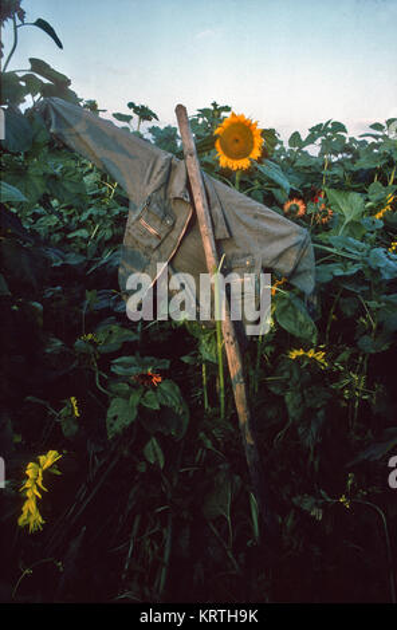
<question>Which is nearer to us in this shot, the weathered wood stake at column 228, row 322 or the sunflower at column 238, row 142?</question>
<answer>The weathered wood stake.</answer>
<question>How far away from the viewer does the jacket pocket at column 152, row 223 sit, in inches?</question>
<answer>69.4 in.</answer>
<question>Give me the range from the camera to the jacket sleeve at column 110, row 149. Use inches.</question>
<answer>67.2 in.</answer>
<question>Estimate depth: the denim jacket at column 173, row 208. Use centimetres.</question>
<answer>176.0 cm.</answer>
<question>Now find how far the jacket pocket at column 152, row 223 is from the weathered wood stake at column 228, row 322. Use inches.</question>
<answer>19.7 in.</answer>
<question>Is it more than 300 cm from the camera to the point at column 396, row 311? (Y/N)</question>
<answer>N.</answer>
